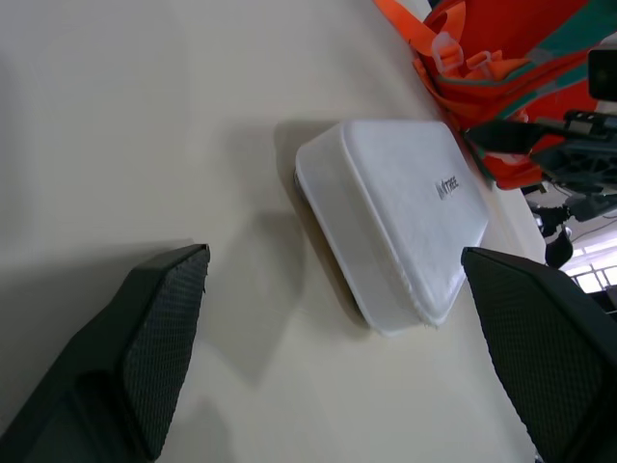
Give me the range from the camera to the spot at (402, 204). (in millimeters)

Roughly 139 millimeters from the viewpoint.

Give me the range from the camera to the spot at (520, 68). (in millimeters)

Roughly 363 millimeters from the viewpoint.

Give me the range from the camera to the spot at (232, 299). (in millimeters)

Roughly 106 millimeters from the viewpoint.

